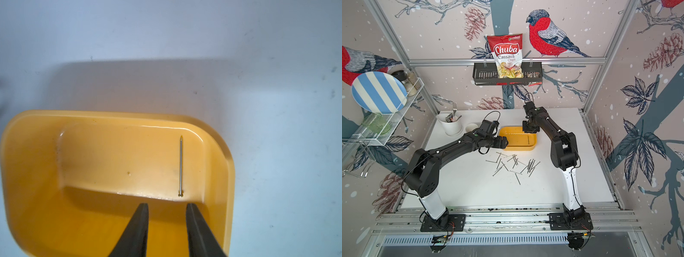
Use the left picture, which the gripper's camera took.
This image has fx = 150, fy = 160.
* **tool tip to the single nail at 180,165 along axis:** 8.8 centimetres
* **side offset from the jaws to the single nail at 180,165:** right 1.7 centimetres
